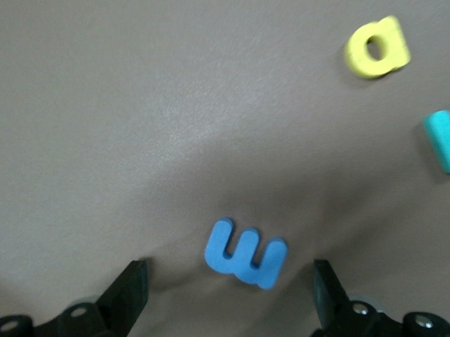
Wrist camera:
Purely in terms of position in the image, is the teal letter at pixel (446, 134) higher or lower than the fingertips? higher
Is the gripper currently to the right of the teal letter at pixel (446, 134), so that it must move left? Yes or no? no
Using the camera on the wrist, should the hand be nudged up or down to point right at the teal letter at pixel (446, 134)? up
